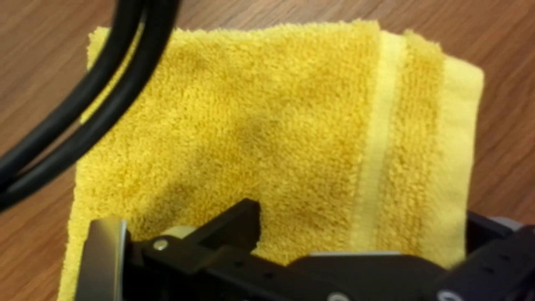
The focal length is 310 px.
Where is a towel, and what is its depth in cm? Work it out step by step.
Pixel: (271, 105)
Endpoints: (76, 168), (475, 134)
Apparent size = √((475 − 76)² + (168 − 134)²) = 400 px
Physical size ≈ 18.0 cm
Depth = focal length × physical size ÷ apparent size = 310 × 18.0 ÷ 400 = 13.9 cm
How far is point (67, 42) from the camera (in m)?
0.161
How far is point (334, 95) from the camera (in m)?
0.137
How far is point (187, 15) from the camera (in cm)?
16.0
